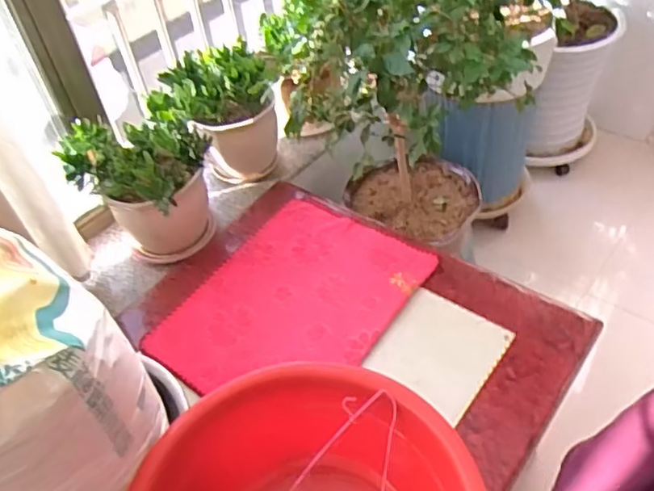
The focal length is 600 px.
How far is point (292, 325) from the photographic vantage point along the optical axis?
1.10 m

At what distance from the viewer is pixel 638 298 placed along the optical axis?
231.9 cm

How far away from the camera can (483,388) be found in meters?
0.99

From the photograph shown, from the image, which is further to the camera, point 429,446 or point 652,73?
point 652,73

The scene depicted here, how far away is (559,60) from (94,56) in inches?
51.33

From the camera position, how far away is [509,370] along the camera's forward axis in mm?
1001

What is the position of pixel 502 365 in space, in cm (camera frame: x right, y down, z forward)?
(29.8, 20.3, 101.2)

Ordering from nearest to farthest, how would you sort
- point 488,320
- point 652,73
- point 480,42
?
point 480,42, point 488,320, point 652,73

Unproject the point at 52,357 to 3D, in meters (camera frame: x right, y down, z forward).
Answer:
(-0.280, 0.114, 0.606)

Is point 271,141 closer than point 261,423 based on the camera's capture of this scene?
No

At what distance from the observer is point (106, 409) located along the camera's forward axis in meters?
0.69

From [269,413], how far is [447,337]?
1.189ft

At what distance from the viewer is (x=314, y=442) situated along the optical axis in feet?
2.97

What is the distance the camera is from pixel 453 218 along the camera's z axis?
1.42 metres

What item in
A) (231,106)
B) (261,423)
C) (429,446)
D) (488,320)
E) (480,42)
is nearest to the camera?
(429,446)

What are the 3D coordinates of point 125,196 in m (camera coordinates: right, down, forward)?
(-0.384, -0.093, 1.138)

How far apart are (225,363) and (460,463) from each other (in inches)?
18.28

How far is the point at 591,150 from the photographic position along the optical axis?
6.469 feet

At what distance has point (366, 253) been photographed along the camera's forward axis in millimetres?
1183

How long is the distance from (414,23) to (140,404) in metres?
0.74

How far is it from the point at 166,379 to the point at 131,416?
0.525ft

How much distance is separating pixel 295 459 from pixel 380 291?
0.36 m
